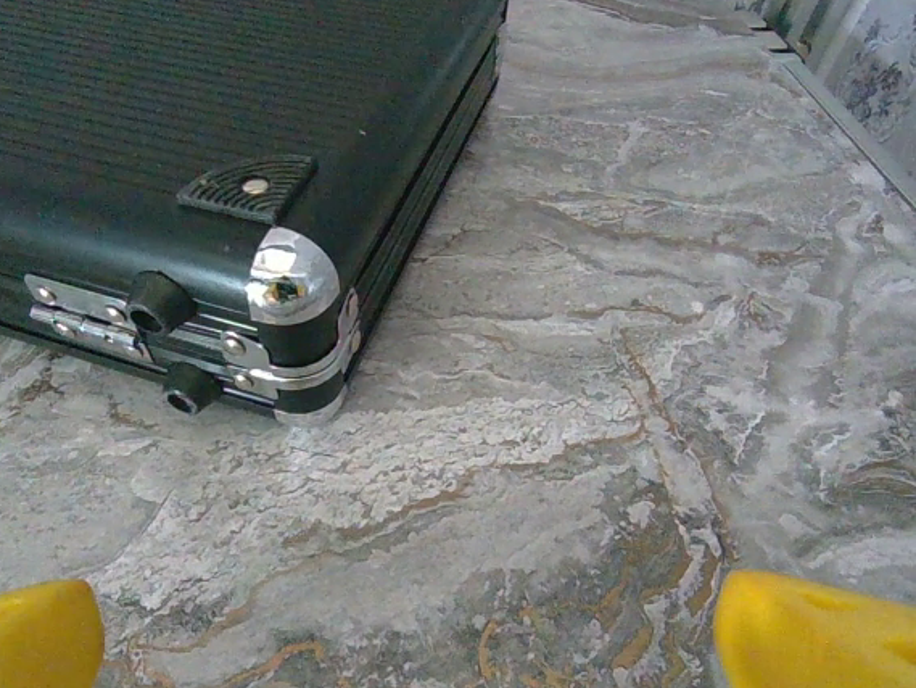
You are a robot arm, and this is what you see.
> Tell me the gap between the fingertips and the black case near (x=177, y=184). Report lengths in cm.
11.0 centimetres.
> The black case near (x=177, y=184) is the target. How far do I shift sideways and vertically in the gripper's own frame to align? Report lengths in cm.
5.4 centimetres left, then 4.8 centimetres up.
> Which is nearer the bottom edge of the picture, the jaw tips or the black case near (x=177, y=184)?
The jaw tips.
